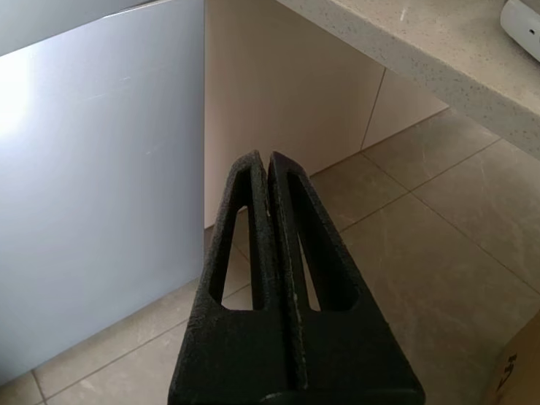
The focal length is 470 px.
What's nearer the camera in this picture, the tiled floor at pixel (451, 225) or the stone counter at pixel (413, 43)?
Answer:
the stone counter
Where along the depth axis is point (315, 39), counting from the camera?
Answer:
1.05 m
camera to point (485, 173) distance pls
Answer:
1.62 m
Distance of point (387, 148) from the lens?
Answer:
1.66 m
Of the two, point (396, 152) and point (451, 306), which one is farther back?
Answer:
point (396, 152)
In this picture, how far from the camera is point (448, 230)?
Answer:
1.45 m
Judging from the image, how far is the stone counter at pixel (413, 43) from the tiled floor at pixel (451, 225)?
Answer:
1.05 m
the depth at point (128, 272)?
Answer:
1.03 m
